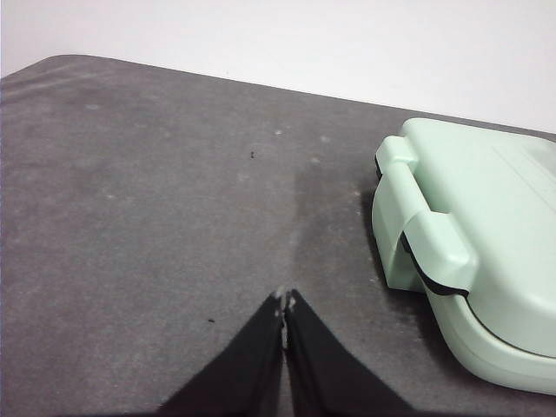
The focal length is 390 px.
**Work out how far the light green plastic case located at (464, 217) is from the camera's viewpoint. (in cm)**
Close to 24.2 cm.

